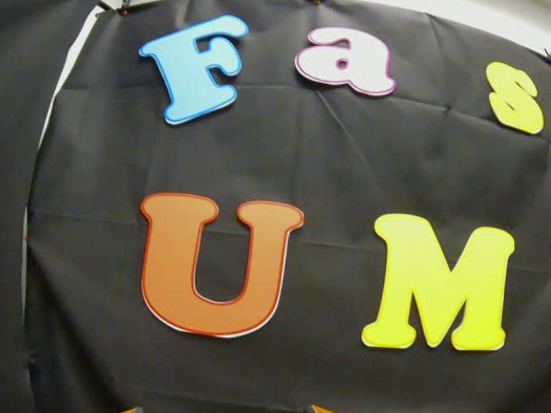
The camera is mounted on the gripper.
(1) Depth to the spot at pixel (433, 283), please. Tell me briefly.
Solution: It's 554 millimetres away.
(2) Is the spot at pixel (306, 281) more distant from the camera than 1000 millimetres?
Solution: No.
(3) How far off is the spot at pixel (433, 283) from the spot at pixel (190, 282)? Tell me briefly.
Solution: It comes to 445 millimetres.
